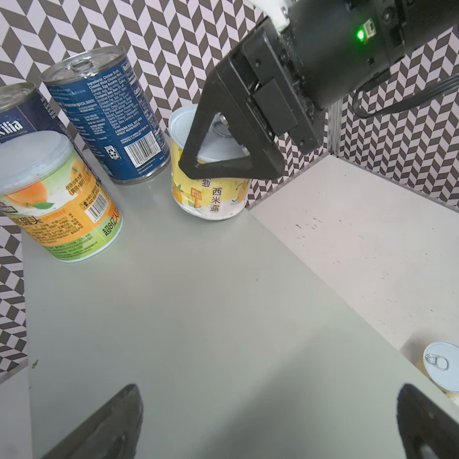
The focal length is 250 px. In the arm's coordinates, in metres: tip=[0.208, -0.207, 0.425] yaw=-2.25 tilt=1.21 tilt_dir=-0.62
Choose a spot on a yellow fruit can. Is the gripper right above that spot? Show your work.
Yellow fruit can: pixel (214, 198)
Where the gripper would land: (282, 435)
Gap right in the picture ≈ -0.048 m
Gap up in the picture ≈ 0.164 m
Picture right, in the arm's axes = (cos(yaw), sin(yaw)) = (cos(-2.25), sin(-2.25)) = (-0.628, -0.778)
Picture up, in the arm's axes = (-sin(yaw), cos(yaw)) = (0.778, -0.628)
Move = gap right × picture right + gap up × picture up = -0.048 × (-0.628, -0.778) + 0.164 × (0.778, -0.628) = (0.158, -0.066) m
Target = tip + move = (0.208, -0.207) + (0.158, -0.066) = (0.366, -0.273) m
Length of the move = √(0.158² + (-0.066)²) = 0.171 m
Lined up (within 0.02 m)? 0.171 ≥ 0.02, so no
